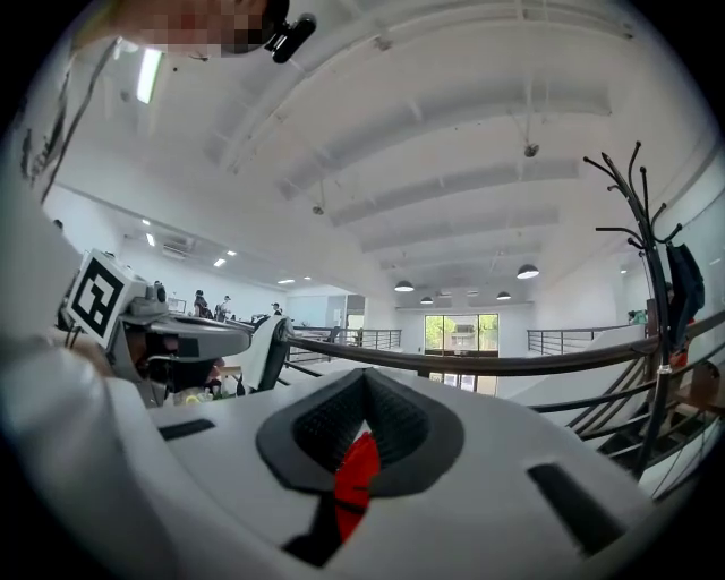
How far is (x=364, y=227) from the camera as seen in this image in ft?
15.625

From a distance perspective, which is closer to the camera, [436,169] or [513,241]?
[436,169]

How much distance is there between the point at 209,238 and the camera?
2303 mm

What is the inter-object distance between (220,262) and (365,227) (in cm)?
574.0

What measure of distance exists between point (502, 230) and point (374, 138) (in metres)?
3.916

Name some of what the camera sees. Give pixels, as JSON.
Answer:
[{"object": "backpack", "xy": [357, 477]}]

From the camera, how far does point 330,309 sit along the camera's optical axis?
22.425 feet

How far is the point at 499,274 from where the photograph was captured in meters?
5.565

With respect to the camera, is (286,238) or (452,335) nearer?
(286,238)

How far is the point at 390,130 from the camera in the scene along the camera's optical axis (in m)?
1.960

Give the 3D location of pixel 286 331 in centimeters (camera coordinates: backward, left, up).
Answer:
(-116.7, 56.5, -33.0)

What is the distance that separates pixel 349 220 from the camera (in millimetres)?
4269

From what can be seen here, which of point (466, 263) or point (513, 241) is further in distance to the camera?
point (466, 263)

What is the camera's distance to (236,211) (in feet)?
8.576

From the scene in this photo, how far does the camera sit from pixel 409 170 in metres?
2.753

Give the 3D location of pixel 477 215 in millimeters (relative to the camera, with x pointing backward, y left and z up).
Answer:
(-3586, -2795, 1728)

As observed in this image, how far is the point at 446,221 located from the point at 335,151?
3.182m

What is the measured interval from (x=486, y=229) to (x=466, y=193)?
4.465 ft
